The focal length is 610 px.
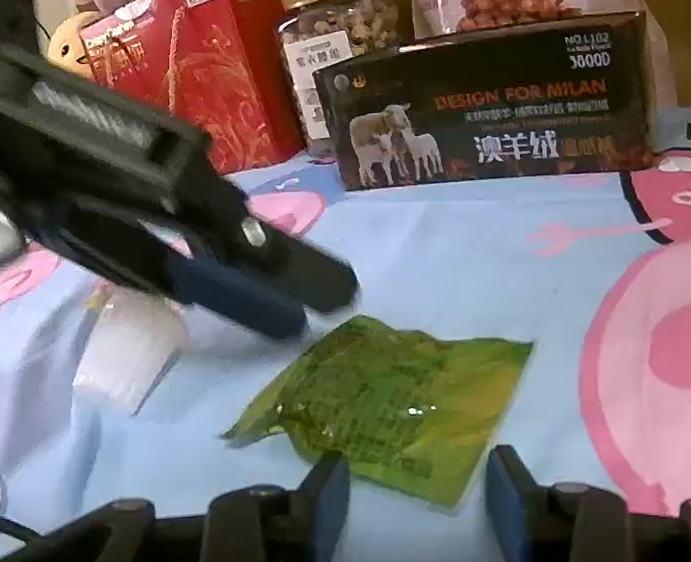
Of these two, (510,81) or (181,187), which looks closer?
(181,187)

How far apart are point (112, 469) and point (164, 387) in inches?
1.77

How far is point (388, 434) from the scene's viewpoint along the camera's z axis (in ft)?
0.585

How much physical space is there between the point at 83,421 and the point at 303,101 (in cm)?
34.6

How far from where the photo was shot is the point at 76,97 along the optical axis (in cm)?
12.4

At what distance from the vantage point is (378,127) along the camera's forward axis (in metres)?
0.370

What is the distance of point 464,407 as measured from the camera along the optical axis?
17.9cm

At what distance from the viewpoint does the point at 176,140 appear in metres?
0.128

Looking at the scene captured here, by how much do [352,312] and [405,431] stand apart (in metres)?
0.083

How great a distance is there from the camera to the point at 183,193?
129 millimetres

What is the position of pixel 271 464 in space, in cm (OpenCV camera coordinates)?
(-2.4, 5.7, 18.8)

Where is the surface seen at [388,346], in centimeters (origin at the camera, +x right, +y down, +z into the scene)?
(1.5, 2.3, 21.5)

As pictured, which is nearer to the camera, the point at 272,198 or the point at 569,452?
the point at 569,452

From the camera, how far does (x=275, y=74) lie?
1.759 ft

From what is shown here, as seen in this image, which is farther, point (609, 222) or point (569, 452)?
point (609, 222)

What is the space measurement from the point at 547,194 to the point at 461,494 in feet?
0.638

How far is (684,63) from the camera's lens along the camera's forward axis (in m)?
0.421

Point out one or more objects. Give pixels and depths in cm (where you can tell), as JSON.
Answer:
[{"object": "flat green snack packet", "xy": [387, 401], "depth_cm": 19.1}, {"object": "small clear cup", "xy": [127, 355]}, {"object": "nut jar", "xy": [341, 47]}, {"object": "red gift box", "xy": [201, 55], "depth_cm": 51.6}, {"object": "dark open box", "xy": [489, 117], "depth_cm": 33.1}]
